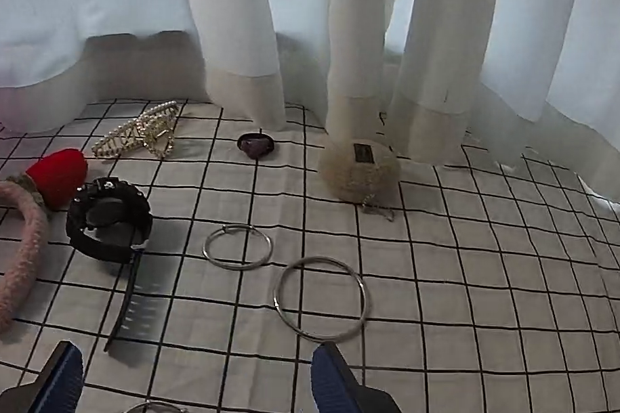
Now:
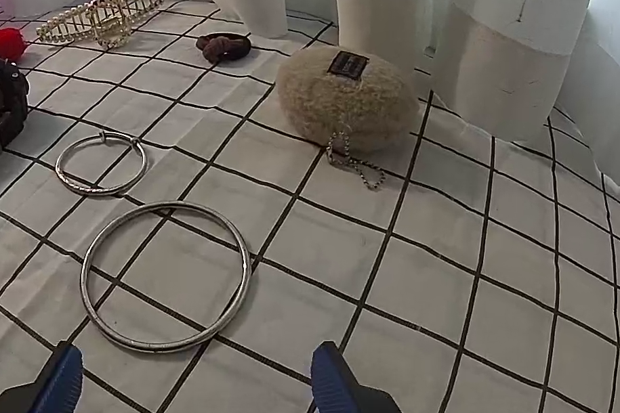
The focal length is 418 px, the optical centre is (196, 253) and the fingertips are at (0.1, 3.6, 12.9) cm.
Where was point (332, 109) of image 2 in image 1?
[365, 183]
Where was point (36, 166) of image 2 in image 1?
[187, 259]
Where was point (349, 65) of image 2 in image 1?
[364, 153]
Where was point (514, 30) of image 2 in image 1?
[442, 107]
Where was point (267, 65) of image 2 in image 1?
[292, 154]
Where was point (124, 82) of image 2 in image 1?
[203, 185]
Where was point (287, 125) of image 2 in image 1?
[331, 195]
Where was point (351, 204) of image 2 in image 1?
[387, 232]
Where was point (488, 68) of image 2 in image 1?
[427, 132]
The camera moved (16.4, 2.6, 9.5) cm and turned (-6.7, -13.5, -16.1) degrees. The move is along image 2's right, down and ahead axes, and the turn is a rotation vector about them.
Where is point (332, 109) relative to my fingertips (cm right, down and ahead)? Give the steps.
In image 1: (365, 183)
Lens distortion: too large to triangulate
Estimated depth ≈ 18.2 cm
Right of the camera ≈ 6.4 cm
Down from the camera ≈ -6.8 cm
From the fingertips = (right, down, depth) − fingertips = (6.4, -6.8, 18.2) − (0.1, 3.6, 12.9) = (6.3, -10.4, 5.3) cm
Between the fingers? no
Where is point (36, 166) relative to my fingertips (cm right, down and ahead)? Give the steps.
In image 1: (187, 259)
Lens distortion: large, but it has little effect on this depth
With the camera's turn undone = (187, 259) rotated by (6.7, 13.5, 16.1) degrees = (292, 221)
Shift in x = 292 − 36 = 256 px
Pixels from centre = 292 − 196 = 96 px
Depth = (focal length × move right − pixels from centre × move ahead) / shift = (418 × 16.4 − 96 × 9.5) / 256 = (6855.2 − 912) / 256 = 5943.2 / 256 = 23.2 cm
Right of the camera ≈ -9.6 cm
Down from the camera ≈ -5.2 cm
From the fingertips = (right, down, depth) − fingertips = (-9.6, -5.2, 23.2) − (0.1, 3.6, 12.9) = (-9.7, -8.8, 10.3) cm
Between the fingers? no
